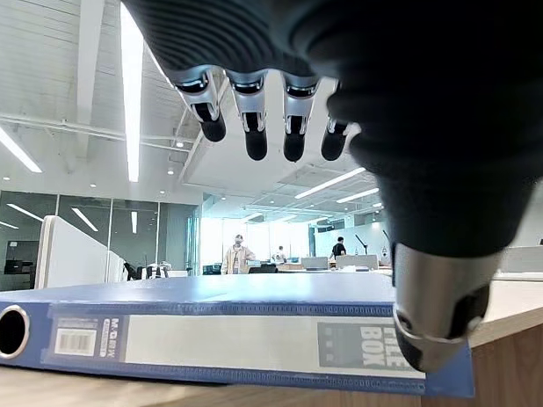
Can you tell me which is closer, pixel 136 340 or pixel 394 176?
pixel 394 176

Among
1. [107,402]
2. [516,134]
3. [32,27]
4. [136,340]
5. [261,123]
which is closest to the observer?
[516,134]

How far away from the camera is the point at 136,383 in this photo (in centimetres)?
12.5

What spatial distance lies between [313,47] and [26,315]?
0.189 meters

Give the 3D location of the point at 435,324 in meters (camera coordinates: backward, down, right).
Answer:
(-0.069, 0.031, 0.042)

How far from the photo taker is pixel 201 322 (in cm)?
13.3

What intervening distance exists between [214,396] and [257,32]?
0.462 feet

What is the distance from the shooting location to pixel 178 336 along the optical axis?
13.2cm

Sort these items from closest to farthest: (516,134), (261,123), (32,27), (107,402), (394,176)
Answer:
(516,134), (394,176), (107,402), (261,123), (32,27)

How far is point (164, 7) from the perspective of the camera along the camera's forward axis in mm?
69

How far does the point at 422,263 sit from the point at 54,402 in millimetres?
148

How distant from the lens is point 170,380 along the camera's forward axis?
0.416 ft

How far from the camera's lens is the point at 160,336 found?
0.132 metres

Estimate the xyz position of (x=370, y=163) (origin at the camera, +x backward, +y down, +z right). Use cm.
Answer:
(-7.0, -1.0, 2.5)

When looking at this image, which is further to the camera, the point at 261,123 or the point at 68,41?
the point at 68,41

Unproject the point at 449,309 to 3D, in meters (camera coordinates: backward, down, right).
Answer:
(-0.063, 0.025, 0.042)

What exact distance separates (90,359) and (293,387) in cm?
10.1

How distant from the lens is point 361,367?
11.4cm

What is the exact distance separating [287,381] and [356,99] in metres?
0.124

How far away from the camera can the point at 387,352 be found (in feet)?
0.370

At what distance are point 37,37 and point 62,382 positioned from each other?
146.28 inches

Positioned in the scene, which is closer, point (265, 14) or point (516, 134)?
point (516, 134)

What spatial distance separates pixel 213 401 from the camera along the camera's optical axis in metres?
0.119
